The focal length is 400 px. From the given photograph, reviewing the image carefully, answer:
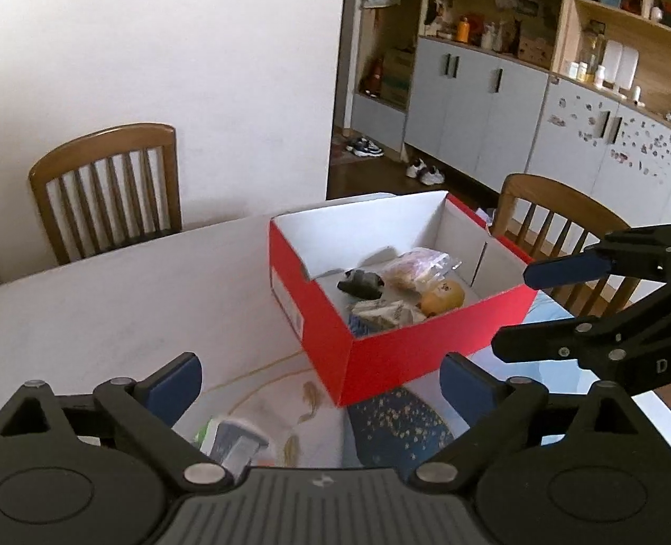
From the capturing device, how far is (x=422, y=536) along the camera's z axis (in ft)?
0.149

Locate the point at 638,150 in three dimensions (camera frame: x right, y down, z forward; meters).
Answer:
(1.476, -0.573, 1.431)

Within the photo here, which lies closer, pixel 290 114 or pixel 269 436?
pixel 269 436

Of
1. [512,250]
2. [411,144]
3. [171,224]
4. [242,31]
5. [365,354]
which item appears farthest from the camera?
[411,144]

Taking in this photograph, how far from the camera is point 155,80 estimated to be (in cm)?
98.0

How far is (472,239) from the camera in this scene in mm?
552

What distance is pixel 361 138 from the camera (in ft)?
10.046

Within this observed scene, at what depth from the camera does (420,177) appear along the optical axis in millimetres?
2657

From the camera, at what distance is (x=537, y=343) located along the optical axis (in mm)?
151

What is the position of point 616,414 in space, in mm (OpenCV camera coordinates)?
(67, 34, 72)

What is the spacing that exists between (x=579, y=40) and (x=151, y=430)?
250.2 cm

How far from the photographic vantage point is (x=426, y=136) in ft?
8.458

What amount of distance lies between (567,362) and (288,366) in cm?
38.0

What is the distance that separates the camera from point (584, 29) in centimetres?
159.3

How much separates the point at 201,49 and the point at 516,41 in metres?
2.009

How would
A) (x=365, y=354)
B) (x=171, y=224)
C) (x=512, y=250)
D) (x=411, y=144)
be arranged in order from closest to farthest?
(x=365, y=354)
(x=512, y=250)
(x=171, y=224)
(x=411, y=144)

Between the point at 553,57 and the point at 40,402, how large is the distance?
2.327m

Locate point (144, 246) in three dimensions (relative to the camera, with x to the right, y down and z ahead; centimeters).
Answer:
(-30.7, -4.0, 58.3)

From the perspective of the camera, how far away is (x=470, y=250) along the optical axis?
563mm

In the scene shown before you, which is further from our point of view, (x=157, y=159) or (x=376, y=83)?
(x=376, y=83)

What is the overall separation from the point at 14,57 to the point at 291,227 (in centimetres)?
95.6

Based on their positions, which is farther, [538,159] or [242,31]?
[538,159]

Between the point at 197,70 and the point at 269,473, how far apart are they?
124.2 cm
